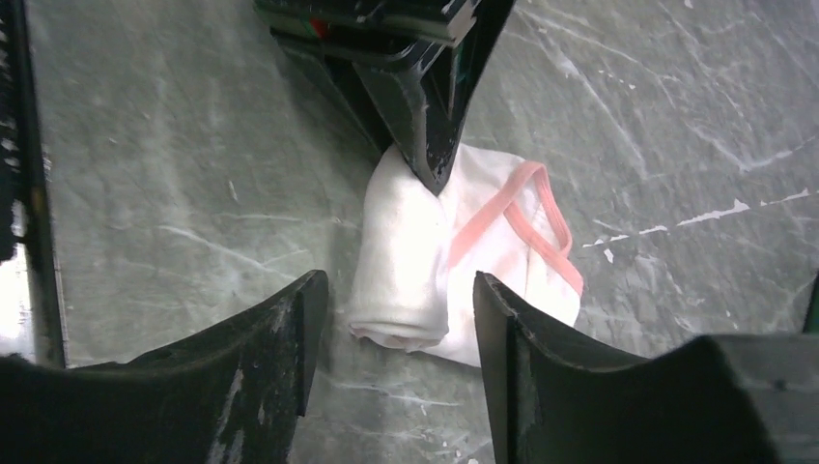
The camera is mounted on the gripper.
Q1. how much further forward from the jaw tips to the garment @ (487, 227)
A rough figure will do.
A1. Looks like 0.05 m.

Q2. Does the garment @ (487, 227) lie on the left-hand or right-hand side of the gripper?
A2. Right, no doubt.

